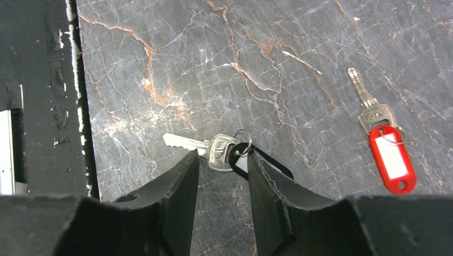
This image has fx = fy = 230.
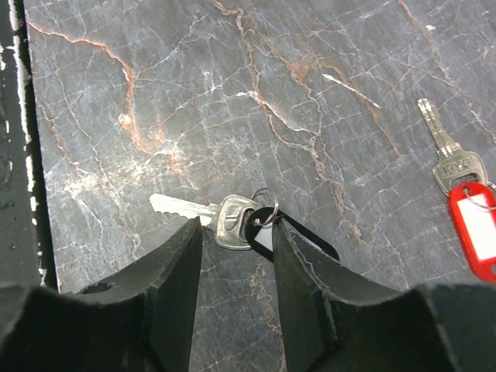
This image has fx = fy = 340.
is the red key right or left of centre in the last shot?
Right.

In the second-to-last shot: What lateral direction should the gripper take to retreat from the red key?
Left.

